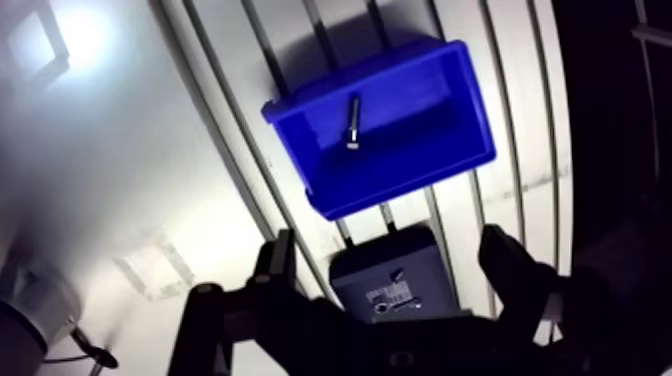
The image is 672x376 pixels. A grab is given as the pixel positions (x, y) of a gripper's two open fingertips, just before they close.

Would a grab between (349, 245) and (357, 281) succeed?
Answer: Yes

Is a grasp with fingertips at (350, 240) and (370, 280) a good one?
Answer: Yes

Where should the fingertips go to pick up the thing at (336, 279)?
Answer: [[371, 234], [391, 270]]

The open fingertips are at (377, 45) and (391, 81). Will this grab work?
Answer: Yes

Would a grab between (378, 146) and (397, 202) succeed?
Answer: Yes

